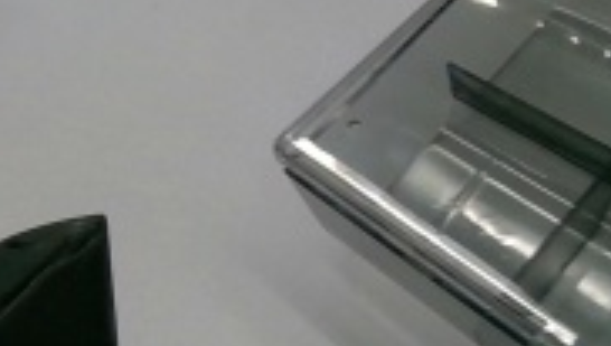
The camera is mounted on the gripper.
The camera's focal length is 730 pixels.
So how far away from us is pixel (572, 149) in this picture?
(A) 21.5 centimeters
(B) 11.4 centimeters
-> (A)
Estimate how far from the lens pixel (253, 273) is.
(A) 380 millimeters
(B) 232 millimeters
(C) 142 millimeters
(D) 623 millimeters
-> (B)
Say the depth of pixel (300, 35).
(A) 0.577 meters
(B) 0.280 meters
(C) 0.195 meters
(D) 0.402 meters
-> (B)
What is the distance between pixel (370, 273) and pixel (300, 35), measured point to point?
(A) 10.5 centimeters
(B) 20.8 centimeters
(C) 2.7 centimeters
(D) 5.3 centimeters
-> (A)
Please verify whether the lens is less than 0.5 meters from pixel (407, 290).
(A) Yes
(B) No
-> (A)
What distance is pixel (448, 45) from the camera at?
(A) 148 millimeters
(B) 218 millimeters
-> (B)
